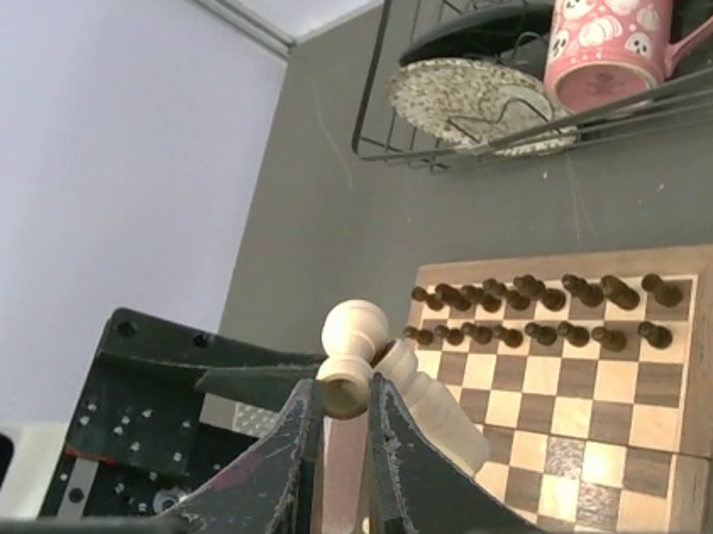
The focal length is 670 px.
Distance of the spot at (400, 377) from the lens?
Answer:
Looks like 15.9 centimetres.
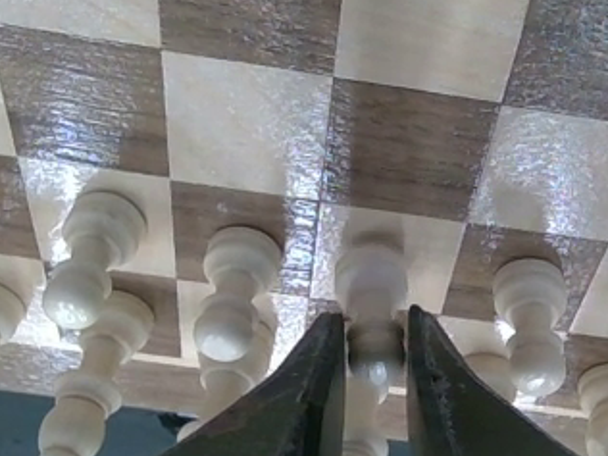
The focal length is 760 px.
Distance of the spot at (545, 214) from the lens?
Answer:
Looks like 14.9 centimetres.
